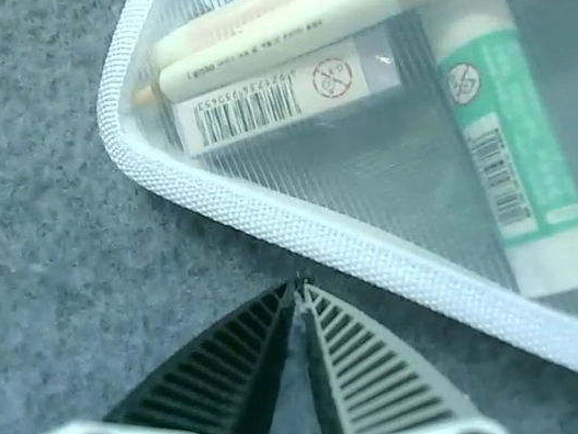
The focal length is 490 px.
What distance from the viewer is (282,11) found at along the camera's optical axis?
0.442 ft

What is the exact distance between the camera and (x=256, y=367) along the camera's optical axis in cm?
10.0

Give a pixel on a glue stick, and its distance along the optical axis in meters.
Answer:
[511,147], 0.121 meters

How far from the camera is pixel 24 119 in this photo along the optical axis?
17.0cm

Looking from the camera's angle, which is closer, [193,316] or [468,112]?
[468,112]

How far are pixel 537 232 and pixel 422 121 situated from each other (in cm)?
4.2

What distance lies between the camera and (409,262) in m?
0.12

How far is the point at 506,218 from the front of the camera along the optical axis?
125 millimetres

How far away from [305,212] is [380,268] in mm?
24

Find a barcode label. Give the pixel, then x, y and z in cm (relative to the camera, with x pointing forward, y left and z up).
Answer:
(281, 92), at (13.7, 0.2, 3.4)

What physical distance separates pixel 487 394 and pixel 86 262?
123mm

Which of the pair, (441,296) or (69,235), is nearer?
(441,296)

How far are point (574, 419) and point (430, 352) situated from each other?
3.7 cm

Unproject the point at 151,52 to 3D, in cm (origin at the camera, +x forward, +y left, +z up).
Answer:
(15.1, 4.1, 4.9)

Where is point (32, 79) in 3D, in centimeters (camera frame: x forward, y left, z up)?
(17.1, 8.6, 4.6)

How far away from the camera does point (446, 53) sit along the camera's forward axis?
12.9 cm

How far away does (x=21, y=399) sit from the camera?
0.16m

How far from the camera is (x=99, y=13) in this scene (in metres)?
0.17

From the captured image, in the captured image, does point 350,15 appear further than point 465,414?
Yes
